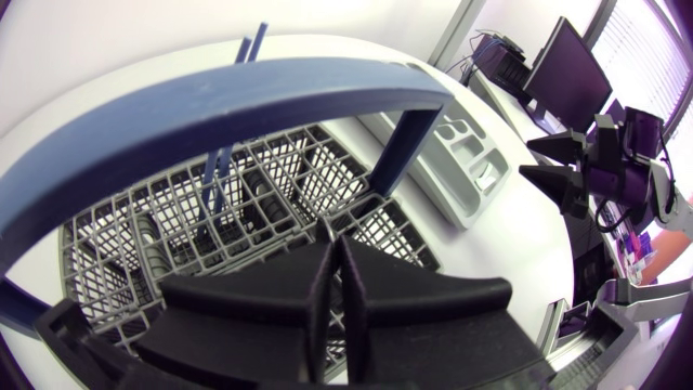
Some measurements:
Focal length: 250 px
measured depth of the thin blue sticks @ (223, 167) ... 14.0 cm
less depth (the point at (219, 25) vs the point at (509, 271)) ... The point at (509, 271)
depth to the point at (323, 55) ... 54.2 cm
closer one (the point at (482, 158), the point at (313, 33)) ... The point at (482, 158)
the thin blue sticks @ (223, 167) / the point at (471, 129) distance ... 47.4 cm
depth reading for the point at (471, 129) ... 44.7 cm
estimated 3D distance, the point at (313, 33) to the point at (482, 158) ... 58.2 cm
